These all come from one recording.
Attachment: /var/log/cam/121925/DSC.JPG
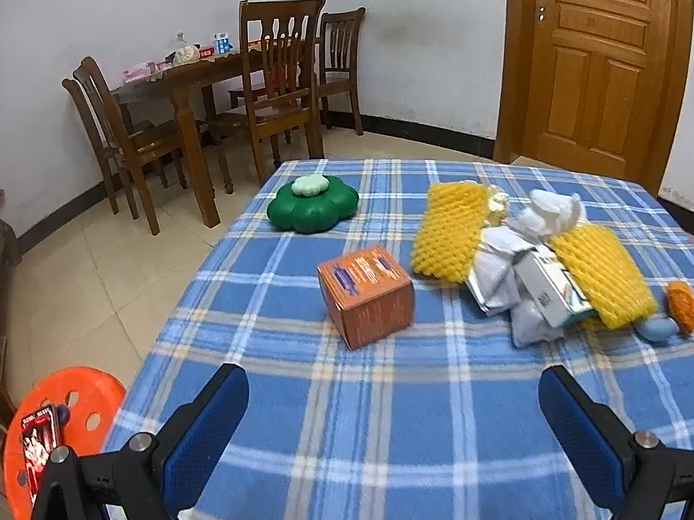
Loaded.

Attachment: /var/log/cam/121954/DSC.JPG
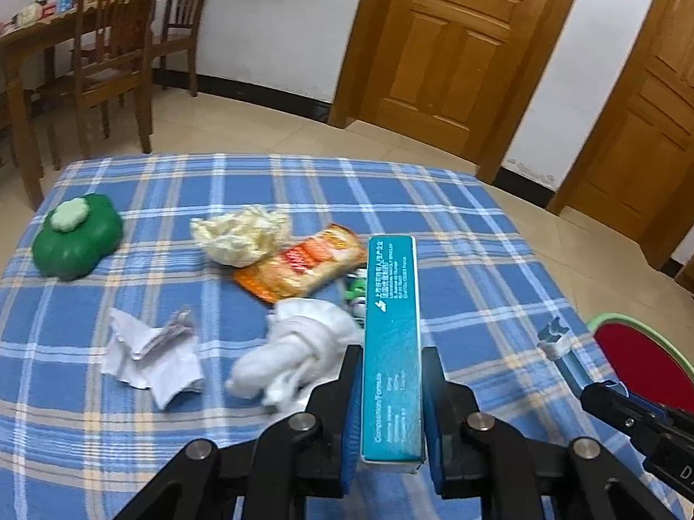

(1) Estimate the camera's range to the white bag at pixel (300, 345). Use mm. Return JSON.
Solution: {"estimate_mm": 176}
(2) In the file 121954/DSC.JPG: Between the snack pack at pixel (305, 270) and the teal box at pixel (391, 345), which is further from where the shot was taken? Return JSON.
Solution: {"estimate": "snack pack"}
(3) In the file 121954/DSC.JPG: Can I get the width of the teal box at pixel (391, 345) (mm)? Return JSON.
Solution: {"estimate_mm": 19}
